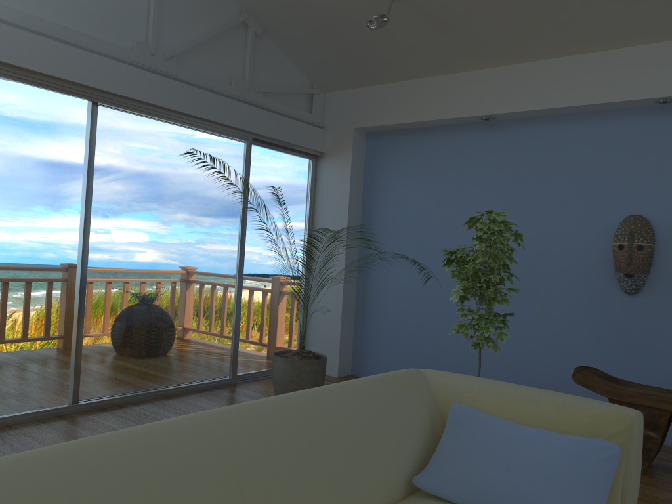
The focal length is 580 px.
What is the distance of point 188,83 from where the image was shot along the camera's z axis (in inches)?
164

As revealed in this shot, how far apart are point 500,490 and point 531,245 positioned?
9.57 feet

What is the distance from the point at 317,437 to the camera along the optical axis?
63.9 inches

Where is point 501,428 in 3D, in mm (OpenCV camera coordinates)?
(529, 564, 1864)

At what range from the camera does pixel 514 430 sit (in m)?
1.83

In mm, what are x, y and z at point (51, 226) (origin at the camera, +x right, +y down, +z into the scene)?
(-1682, -153, 3442)

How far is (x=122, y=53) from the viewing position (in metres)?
3.72

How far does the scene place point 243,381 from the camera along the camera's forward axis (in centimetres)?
472

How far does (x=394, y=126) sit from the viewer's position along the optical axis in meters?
4.95

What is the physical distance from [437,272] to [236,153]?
6.15 ft

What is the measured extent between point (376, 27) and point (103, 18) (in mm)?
1733

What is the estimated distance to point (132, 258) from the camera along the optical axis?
3.87 meters

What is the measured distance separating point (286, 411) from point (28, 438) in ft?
7.09

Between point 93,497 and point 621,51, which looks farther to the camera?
point 621,51

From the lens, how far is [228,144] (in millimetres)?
4486

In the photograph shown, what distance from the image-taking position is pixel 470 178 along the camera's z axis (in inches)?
183

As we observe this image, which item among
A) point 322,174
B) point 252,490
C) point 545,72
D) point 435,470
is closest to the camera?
point 252,490

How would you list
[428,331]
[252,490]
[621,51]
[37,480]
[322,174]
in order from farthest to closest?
[322,174]
[428,331]
[621,51]
[252,490]
[37,480]

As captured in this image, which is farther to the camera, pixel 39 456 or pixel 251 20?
pixel 251 20

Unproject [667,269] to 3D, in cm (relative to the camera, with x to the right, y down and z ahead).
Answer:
(215, 11, 377)

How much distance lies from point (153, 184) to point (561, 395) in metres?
2.98

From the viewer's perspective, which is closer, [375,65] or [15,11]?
[15,11]

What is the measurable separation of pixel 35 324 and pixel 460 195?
3166 millimetres
